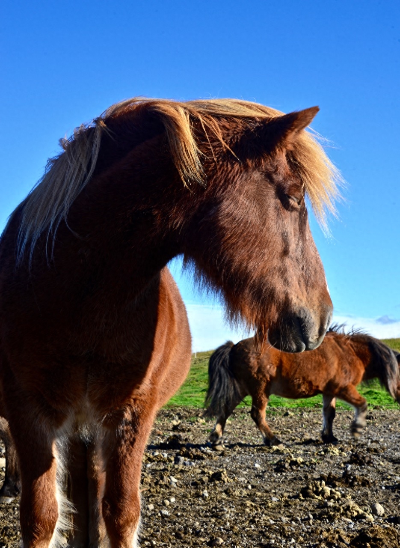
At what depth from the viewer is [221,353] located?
938cm

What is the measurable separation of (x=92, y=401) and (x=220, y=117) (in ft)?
4.93

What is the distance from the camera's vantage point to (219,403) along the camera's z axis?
8.75 meters

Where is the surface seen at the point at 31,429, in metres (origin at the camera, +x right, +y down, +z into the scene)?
(-0.81, 0.75, 2.41)

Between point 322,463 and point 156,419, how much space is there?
4716mm

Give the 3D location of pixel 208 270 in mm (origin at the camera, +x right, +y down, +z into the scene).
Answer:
(37, -17, 2277)

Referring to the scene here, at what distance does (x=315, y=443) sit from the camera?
8094 millimetres

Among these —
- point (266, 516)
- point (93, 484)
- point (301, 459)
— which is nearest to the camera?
point (93, 484)

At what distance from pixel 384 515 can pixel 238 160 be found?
3351 mm

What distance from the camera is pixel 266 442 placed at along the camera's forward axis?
8.12m

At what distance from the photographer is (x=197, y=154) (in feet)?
7.23

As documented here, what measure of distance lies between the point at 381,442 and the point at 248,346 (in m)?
2.72

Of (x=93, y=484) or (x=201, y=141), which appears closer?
(x=201, y=141)

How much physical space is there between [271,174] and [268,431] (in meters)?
6.73

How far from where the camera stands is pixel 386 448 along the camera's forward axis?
7238mm

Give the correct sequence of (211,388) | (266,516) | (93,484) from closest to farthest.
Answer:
1. (93,484)
2. (266,516)
3. (211,388)

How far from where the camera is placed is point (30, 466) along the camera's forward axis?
7.95ft

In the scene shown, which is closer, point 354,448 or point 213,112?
point 213,112

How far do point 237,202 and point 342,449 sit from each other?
238 inches

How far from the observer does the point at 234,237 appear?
7.19 ft

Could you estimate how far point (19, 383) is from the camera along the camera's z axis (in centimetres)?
242

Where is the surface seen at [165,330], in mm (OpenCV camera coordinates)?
(-190, 309, 2748)
